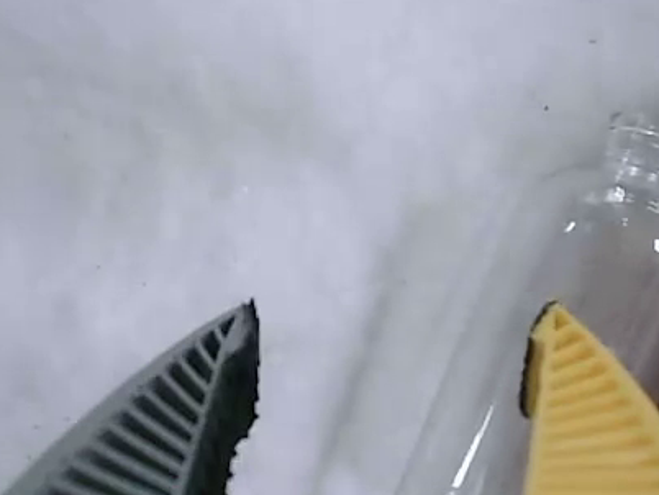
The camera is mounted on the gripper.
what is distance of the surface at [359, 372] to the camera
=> 17.8 centimetres.
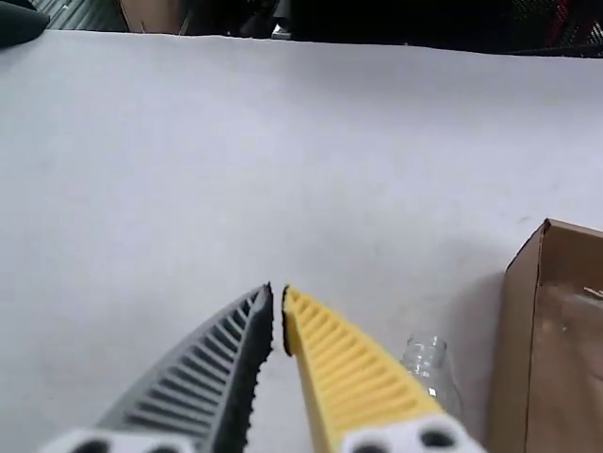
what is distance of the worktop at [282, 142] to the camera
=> 31.4 centimetres.
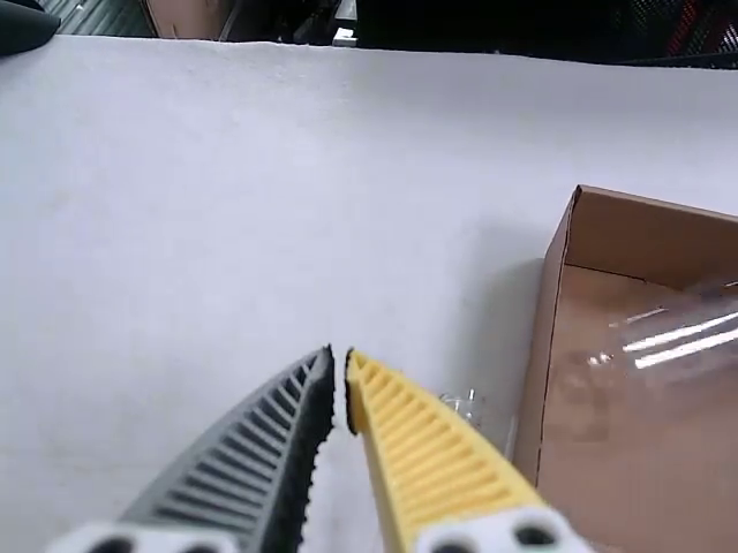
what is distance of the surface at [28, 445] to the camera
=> 21.7 centimetres.
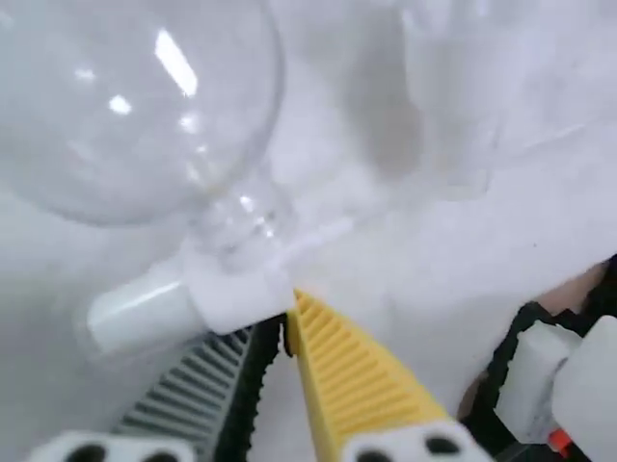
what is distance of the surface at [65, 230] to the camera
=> 9.0 centimetres.
